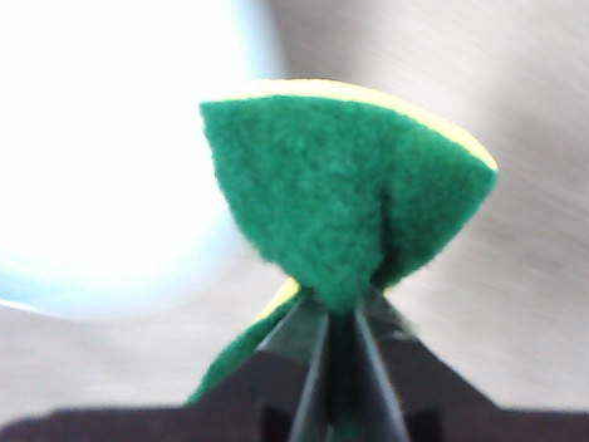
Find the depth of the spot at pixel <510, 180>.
Roughly 25.5 centimeters from the viewpoint.
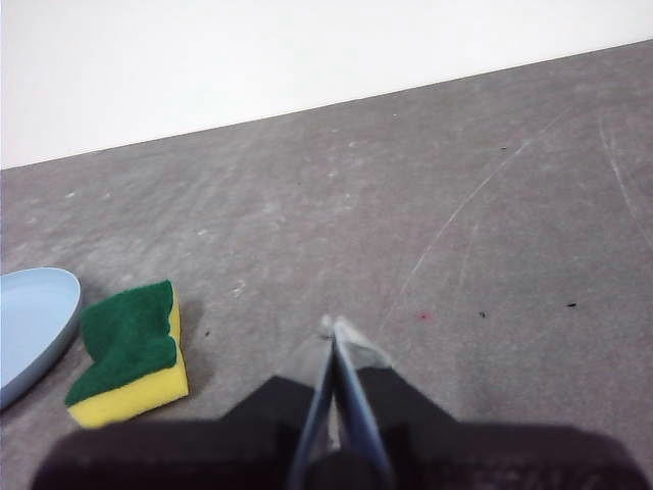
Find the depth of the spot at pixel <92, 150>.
Roughly 86.3 centimeters from the viewpoint.
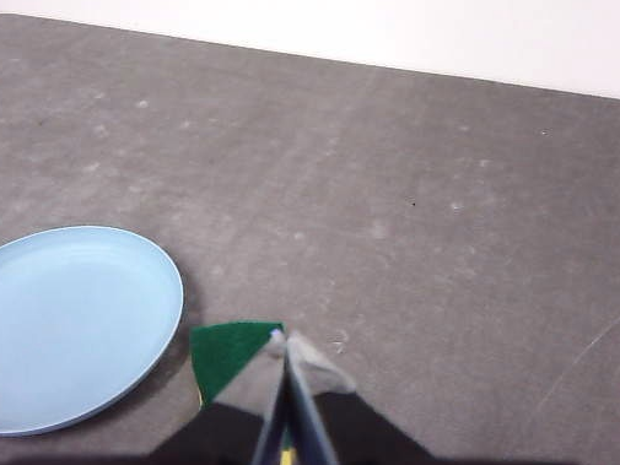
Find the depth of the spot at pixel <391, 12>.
Roughly 73.6 centimeters from the viewpoint.
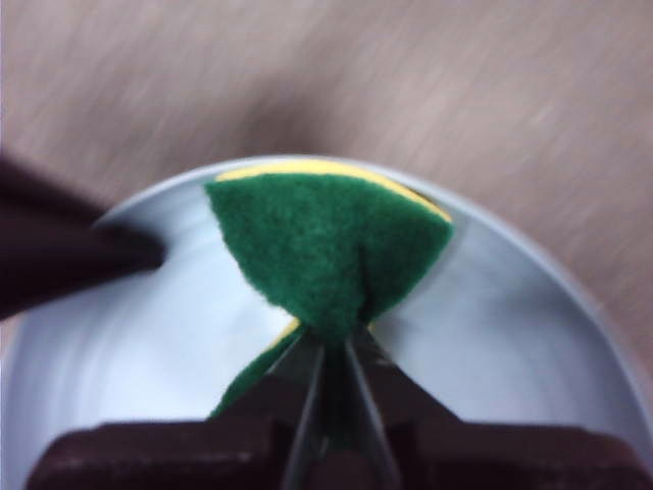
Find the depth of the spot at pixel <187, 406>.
Roughly 21.9 centimeters from the viewpoint.
